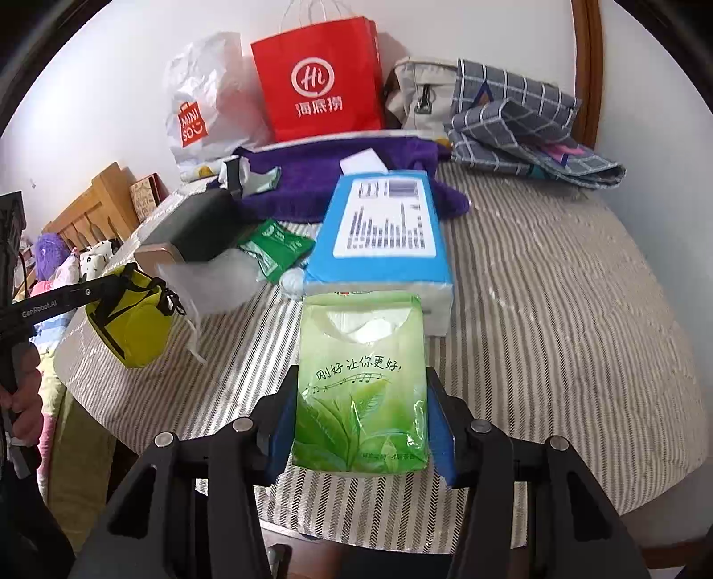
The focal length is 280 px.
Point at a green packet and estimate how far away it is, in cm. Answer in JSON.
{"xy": [360, 417], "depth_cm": 9.5}
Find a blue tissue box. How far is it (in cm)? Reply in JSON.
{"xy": [379, 234], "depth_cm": 18.0}
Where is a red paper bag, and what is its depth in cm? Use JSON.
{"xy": [320, 73], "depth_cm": 37.7}
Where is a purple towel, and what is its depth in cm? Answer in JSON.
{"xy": [301, 197], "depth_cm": 28.8}
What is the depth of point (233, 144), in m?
0.471
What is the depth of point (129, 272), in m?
0.180
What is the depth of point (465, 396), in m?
0.165
